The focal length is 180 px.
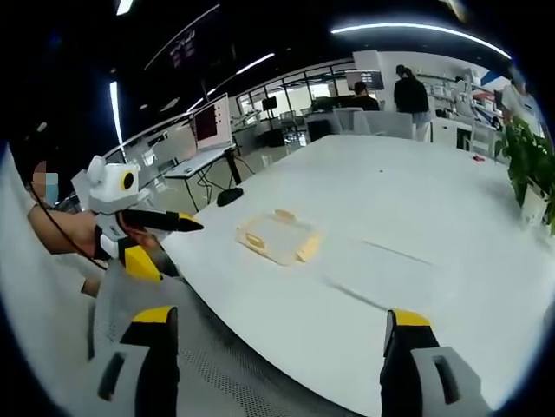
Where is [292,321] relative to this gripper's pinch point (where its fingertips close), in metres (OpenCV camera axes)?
(0.008, 0.081, 0.099)

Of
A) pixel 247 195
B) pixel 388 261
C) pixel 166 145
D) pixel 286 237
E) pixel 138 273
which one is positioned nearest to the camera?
pixel 138 273

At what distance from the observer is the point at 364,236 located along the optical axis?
317mm

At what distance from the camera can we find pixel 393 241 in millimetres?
285

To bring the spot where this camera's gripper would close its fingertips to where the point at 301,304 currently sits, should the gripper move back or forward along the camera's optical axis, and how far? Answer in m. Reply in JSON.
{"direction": "forward", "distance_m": 0.118}

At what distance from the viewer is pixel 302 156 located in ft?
2.688

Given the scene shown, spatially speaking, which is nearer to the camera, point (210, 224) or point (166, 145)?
point (210, 224)

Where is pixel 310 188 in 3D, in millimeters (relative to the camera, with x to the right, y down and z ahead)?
(95, -101, 530)

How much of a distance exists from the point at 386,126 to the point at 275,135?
171.48 inches

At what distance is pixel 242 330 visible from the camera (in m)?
0.229

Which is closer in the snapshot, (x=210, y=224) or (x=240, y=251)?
(x=240, y=251)

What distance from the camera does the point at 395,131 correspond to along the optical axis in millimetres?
930

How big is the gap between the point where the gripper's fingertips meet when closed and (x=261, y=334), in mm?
140

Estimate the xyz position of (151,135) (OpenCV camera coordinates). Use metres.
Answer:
(-4.007, -2.740, 4.227)

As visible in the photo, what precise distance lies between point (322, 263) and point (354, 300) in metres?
0.088

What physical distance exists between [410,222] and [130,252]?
0.457 metres

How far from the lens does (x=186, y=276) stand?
0.353 m

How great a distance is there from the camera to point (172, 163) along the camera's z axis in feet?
15.870

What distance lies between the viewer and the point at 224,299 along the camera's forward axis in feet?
0.936

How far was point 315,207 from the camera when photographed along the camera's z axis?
441 mm

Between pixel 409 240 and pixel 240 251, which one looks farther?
pixel 240 251

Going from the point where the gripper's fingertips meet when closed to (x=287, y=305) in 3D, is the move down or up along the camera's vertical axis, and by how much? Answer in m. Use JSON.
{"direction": "down", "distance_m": 0.067}

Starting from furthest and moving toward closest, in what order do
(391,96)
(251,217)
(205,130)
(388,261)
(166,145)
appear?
(166,145) → (391,96) → (205,130) → (251,217) → (388,261)

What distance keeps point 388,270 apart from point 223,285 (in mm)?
286

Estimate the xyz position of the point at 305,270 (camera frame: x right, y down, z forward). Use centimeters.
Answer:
(4.5, 8.0, 29.5)

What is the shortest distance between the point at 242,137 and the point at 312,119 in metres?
1.999

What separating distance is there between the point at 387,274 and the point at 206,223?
0.486m
